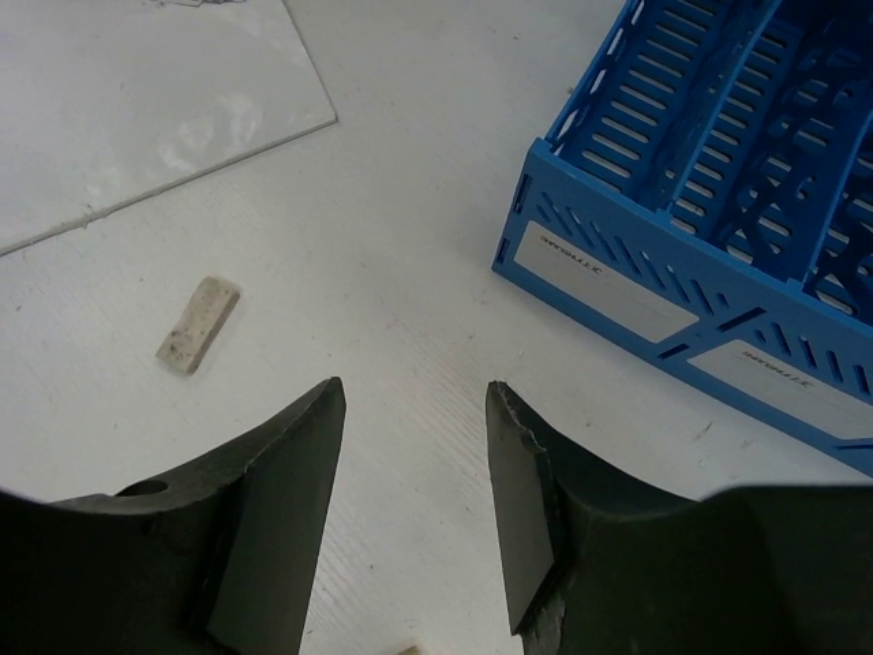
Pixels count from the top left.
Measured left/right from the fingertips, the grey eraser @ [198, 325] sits 13 cm to the left.
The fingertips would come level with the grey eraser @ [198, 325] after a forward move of 11 cm.
